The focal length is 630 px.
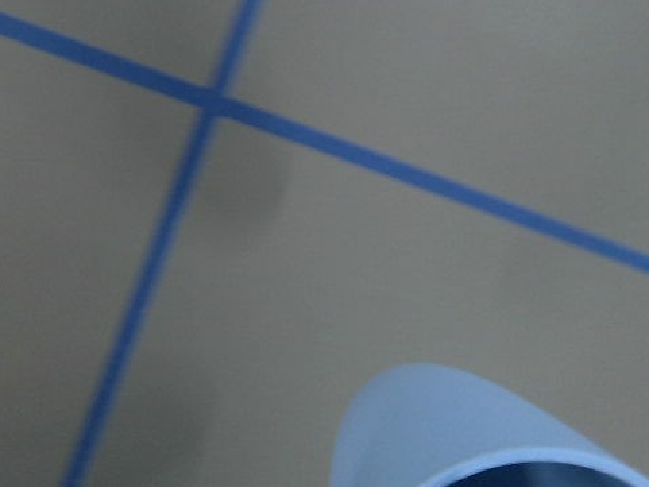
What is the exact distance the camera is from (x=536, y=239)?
1.220 ft

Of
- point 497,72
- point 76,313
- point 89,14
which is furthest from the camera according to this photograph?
point 497,72

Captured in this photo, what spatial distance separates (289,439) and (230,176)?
153mm

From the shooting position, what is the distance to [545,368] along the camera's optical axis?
0.388 m

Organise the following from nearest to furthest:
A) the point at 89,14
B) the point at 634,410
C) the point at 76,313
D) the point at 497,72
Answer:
the point at 89,14
the point at 76,313
the point at 497,72
the point at 634,410

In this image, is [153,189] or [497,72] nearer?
[153,189]

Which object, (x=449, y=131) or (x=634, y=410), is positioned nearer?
(x=449, y=131)

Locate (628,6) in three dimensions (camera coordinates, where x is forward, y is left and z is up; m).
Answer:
(0.360, -0.172, 0.135)

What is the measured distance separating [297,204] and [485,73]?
0.415 feet

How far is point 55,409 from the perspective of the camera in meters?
0.329

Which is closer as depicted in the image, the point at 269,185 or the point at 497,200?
the point at 269,185

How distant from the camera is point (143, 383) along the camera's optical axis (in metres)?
0.337

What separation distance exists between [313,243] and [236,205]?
0.047m

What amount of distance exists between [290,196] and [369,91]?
0.231ft

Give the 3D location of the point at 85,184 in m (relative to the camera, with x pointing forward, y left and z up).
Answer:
(0.313, 0.122, 0.030)

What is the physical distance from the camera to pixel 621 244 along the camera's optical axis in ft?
1.260

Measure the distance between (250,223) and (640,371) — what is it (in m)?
0.261

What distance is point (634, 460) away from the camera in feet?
1.344

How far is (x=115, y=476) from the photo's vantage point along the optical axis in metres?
0.342

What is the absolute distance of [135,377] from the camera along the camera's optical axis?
336 mm

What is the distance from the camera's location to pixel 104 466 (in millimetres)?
340

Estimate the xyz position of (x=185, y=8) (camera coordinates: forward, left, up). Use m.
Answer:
(0.310, 0.070, 0.118)

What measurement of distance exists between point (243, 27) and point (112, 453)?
0.782ft
